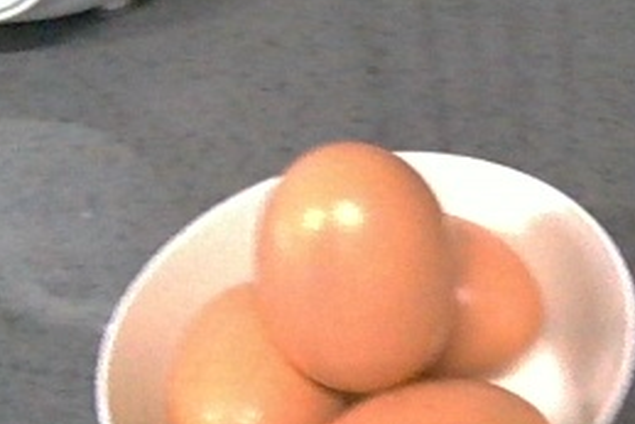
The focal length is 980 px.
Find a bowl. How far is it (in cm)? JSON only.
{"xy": [572, 376], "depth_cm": 23.5}
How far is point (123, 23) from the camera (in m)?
0.416
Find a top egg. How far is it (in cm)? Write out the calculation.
Pixel: (354, 265)
Edges: (355, 143), (355, 390)
Size in pixels = 390 - 143 = 247 px
Actual size ≈ 5.1 cm
Distance = focal length · actual size / size in pixels = 980 · 5.1 / 247 = 20.2 cm
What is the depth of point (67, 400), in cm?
27.0
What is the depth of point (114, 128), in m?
0.361
